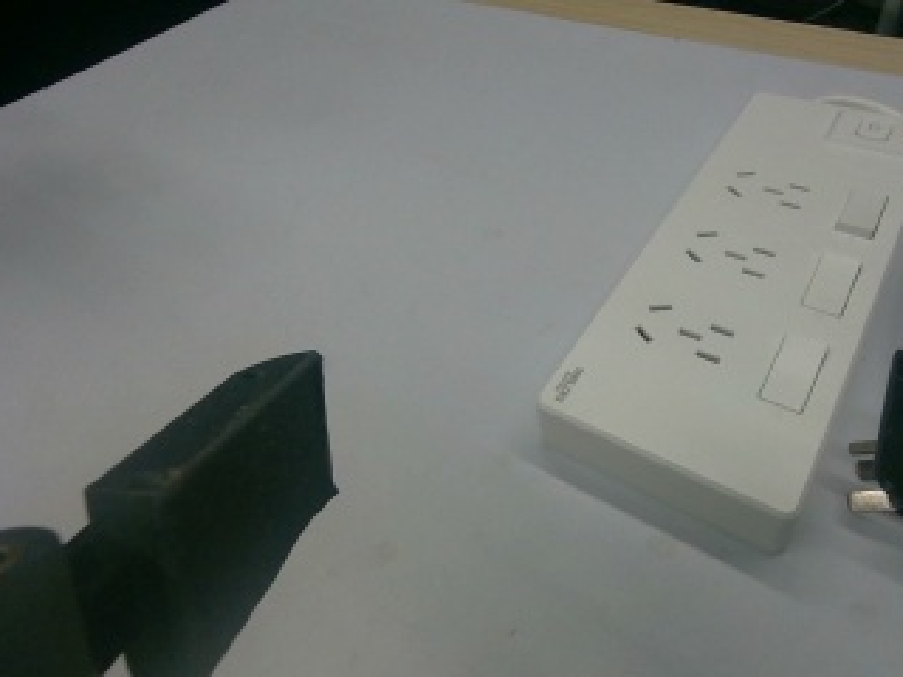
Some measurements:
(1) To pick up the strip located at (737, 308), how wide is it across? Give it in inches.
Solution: 3.3in
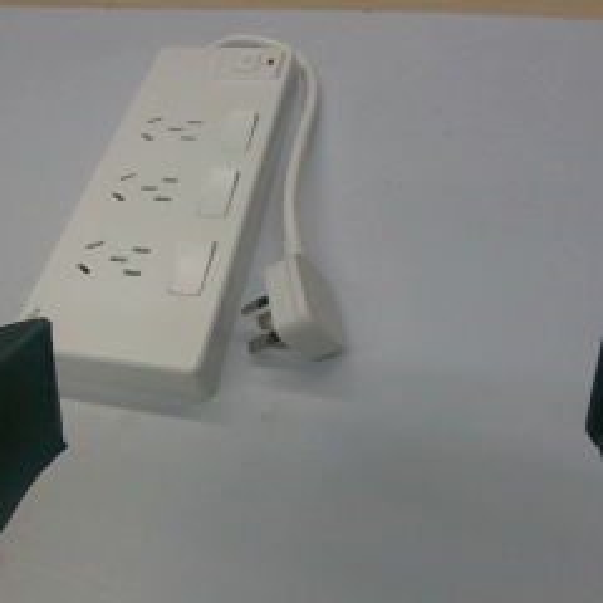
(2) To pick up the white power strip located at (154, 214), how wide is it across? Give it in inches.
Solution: 3.5in
